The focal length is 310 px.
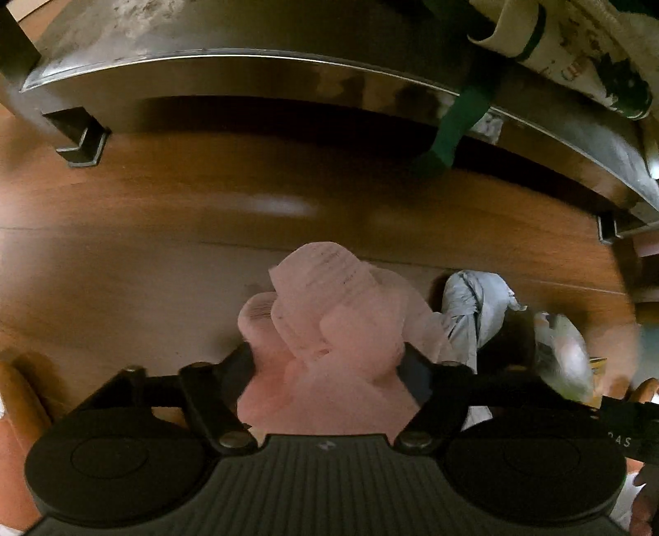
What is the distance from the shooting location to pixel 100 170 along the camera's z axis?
19.2cm

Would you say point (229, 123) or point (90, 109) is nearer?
point (90, 109)

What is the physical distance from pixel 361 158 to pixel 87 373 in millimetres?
276

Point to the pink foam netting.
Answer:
(330,330)

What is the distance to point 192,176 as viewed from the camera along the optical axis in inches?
8.02

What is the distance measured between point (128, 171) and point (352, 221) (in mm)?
181

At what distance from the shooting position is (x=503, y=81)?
12.2cm

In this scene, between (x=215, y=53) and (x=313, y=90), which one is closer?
(x=215, y=53)

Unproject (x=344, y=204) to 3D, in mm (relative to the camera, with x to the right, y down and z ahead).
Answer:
(13, -51, 218)

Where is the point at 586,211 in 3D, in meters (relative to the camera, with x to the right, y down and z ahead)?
(0.304, -0.075, 0.260)

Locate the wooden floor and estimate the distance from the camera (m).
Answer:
(124, 231), 0.193 m

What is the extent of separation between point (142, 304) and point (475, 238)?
0.26 metres

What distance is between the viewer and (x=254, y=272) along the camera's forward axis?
0.20m

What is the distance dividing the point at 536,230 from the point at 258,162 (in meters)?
0.26

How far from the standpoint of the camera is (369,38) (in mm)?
110

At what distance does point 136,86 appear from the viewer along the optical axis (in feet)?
0.37

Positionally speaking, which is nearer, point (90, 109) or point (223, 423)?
point (223, 423)

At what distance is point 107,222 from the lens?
0.19 metres

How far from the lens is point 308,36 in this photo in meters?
0.11
